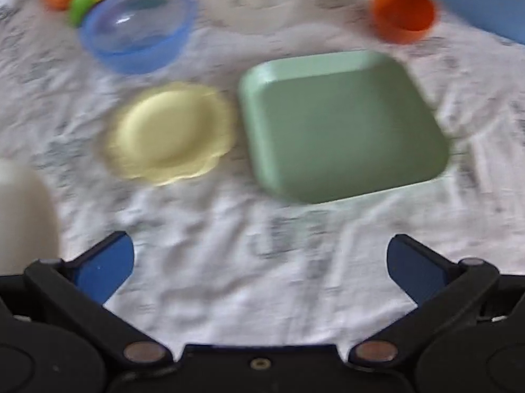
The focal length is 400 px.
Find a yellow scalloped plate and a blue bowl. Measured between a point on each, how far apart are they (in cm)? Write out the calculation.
Yellow scalloped plate: pixel (170, 134), depth ≈ 29.3 cm
Blue bowl: pixel (139, 34), depth ≈ 38.0 cm
Difference across the image ≈ 11.9 cm
Depth difference = 38.0 - 29.3 = 8.7 cm
Distance = √(difference across the image² + depth difference²) = √(11.9² + 8.7²) = 14.7 cm
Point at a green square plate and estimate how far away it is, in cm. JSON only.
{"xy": [343, 126], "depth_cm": 29.5}
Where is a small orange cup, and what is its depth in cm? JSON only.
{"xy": [403, 12], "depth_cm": 36.1}
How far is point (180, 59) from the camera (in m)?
0.351
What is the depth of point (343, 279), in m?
0.219
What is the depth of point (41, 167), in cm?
28.0
